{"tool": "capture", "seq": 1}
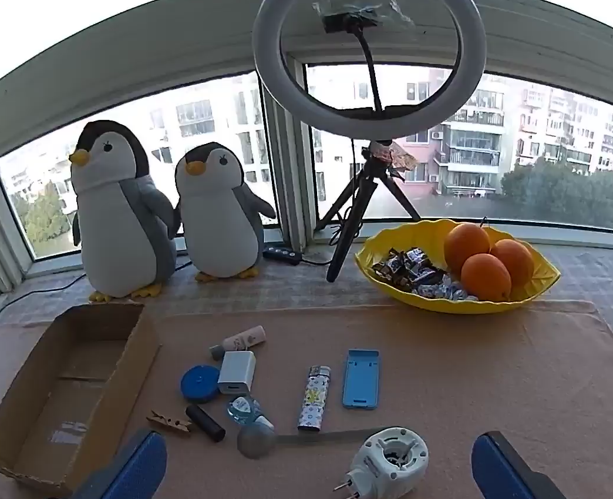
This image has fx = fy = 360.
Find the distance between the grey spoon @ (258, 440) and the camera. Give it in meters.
In this image, the depth of the grey spoon @ (258, 440) is roughly 0.32 m.

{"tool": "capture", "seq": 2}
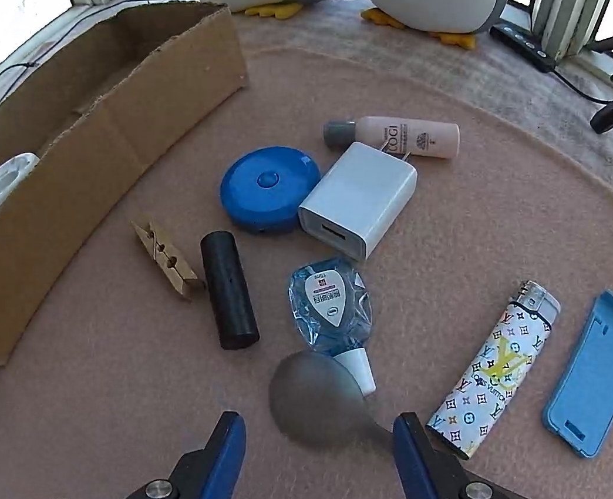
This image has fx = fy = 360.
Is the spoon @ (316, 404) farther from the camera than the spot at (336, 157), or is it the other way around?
Of the two, the spoon @ (316, 404) and the spot at (336, 157), the farther is the spot at (336, 157).

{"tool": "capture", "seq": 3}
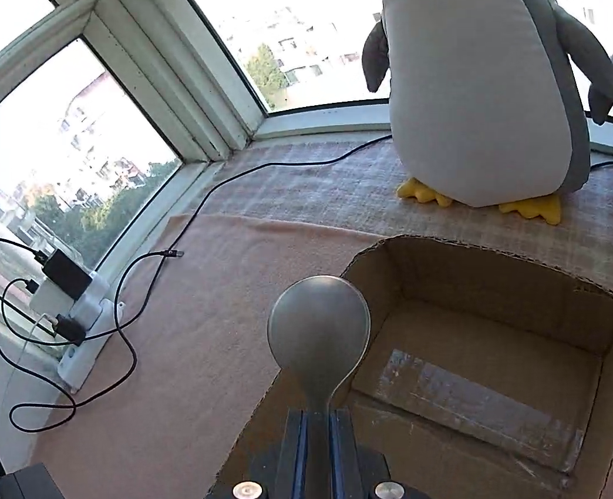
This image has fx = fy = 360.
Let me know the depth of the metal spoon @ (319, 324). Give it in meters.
From the lens, the metal spoon @ (319, 324) is about 0.12 m away.

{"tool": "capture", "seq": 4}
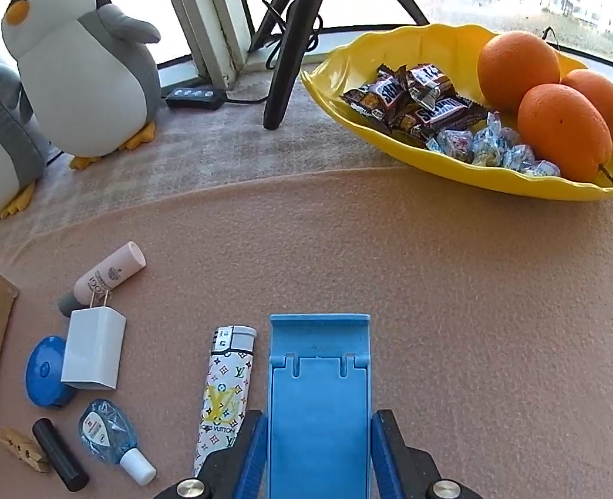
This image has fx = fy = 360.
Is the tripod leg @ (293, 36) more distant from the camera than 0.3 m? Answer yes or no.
No.

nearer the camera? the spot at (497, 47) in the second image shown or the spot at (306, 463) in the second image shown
Between the spot at (497, 47) in the second image shown and the spot at (306, 463) in the second image shown, the lens is nearest to the spot at (306, 463) in the second image shown.

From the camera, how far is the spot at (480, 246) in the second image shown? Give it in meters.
The picture puts the spot at (480, 246) in the second image shown at a depth of 0.16 m.

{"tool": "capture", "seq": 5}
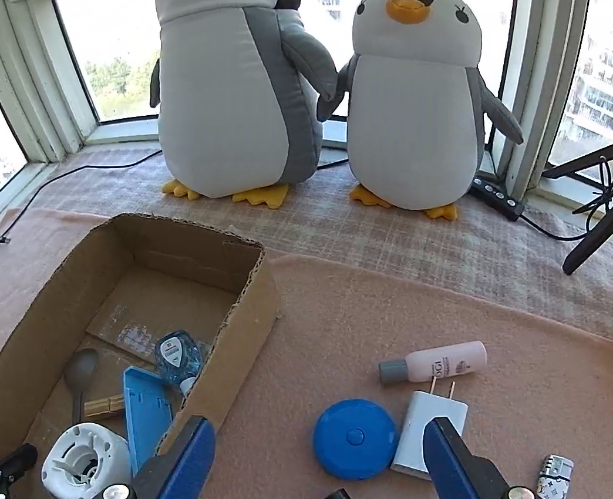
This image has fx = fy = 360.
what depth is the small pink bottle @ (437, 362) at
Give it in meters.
Along the camera's viewing axis, the small pink bottle @ (437, 362) is 0.21 m out.

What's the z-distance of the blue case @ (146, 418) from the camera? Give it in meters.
The blue case @ (146, 418) sits 0.19 m from the camera.

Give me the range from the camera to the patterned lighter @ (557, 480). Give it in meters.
Along the camera's viewing axis, the patterned lighter @ (557, 480) is 0.15 m out.

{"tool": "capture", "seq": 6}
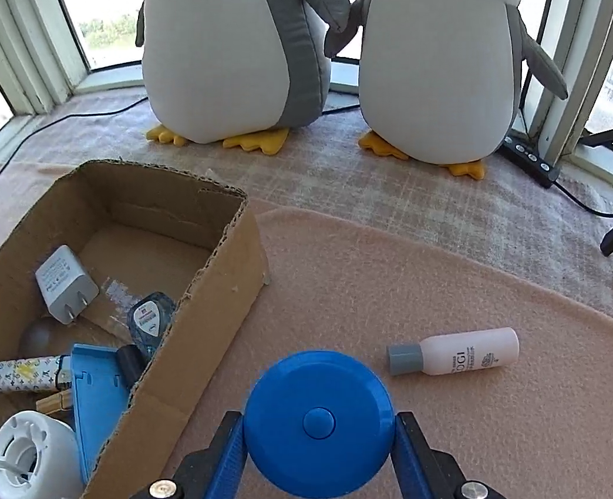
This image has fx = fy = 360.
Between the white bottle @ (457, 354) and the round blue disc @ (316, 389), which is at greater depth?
Comparing the round blue disc @ (316, 389) and the white bottle @ (457, 354), the more distant object is the white bottle.

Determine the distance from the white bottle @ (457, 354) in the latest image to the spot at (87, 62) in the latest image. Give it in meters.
A straight line from the white bottle @ (457, 354) in the latest image to the spot at (87, 62) in the latest image would be 0.67 m long.

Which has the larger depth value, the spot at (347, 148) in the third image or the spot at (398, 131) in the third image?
Looking at the spot at (347, 148) in the third image and the spot at (398, 131) in the third image, the one further back is the spot at (347, 148) in the third image.

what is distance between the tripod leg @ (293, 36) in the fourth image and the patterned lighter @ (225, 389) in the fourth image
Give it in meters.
The estimated distance from the patterned lighter @ (225, 389) in the fourth image to the tripod leg @ (293, 36) in the fourth image is 0.25 m.

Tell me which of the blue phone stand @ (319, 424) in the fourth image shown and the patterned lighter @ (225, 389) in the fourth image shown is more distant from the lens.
Checking the blue phone stand @ (319, 424) in the fourth image shown against the patterned lighter @ (225, 389) in the fourth image shown, the farther from the camera turns out to be the patterned lighter.

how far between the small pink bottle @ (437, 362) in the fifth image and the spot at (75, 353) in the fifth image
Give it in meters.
The estimated distance from the spot at (75, 353) in the fifth image to the small pink bottle @ (437, 362) in the fifth image is 0.28 m.

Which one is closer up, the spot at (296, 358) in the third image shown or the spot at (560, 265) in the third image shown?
The nearer to the camera, of the spot at (296, 358) in the third image shown and the spot at (560, 265) in the third image shown, is the spot at (296, 358) in the third image shown.

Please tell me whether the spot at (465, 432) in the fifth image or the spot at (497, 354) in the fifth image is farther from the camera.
Looking at the spot at (465, 432) in the fifth image and the spot at (497, 354) in the fifth image, the one further back is the spot at (497, 354) in the fifth image.

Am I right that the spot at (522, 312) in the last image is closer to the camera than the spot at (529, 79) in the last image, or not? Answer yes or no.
Yes.

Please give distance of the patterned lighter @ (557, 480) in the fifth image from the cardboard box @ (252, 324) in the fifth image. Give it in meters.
The cardboard box @ (252, 324) in the fifth image lies at a distance from the patterned lighter @ (557, 480) in the fifth image of about 0.22 m.

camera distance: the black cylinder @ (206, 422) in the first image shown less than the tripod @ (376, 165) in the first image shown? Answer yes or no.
Yes.

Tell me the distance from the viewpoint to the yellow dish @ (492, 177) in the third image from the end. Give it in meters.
The range from the camera to the yellow dish @ (492, 177) in the third image from the end is 0.17 m.

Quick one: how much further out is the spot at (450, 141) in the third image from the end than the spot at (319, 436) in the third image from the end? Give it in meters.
With the spot at (319, 436) in the third image from the end set to zero depth, the spot at (450, 141) in the third image from the end sits at 0.12 m.

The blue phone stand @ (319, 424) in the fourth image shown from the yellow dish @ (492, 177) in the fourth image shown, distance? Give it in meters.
The 3D distance between the blue phone stand @ (319, 424) in the fourth image shown and the yellow dish @ (492, 177) in the fourth image shown comes to 0.15 m.

